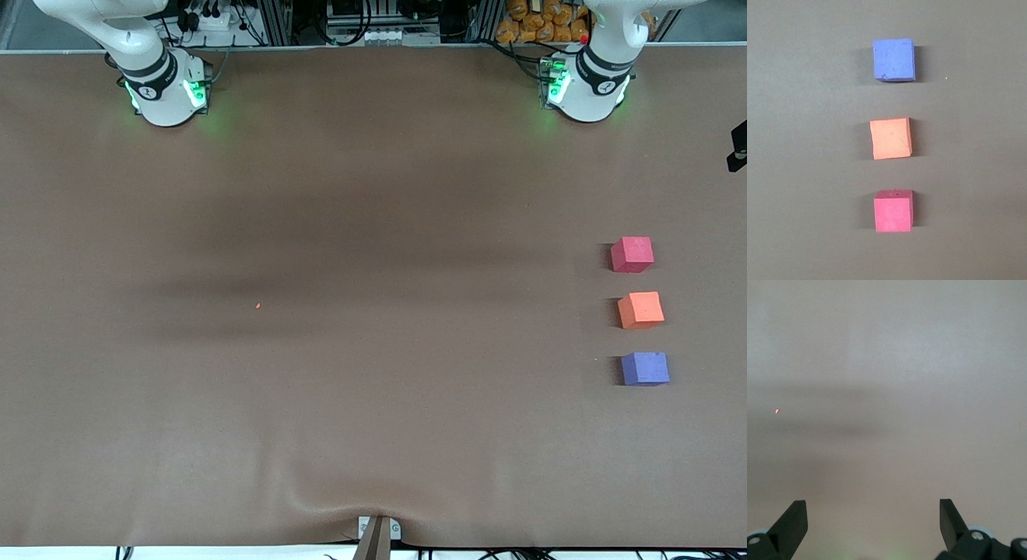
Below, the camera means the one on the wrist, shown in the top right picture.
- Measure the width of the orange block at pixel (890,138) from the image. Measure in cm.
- 6.3 centimetres
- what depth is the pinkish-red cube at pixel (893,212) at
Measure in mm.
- 608 millimetres
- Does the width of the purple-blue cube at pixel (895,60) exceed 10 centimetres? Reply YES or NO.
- NO
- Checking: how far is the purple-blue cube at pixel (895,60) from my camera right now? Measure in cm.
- 56.3 centimetres
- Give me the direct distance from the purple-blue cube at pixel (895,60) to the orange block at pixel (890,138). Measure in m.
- 0.121 metres
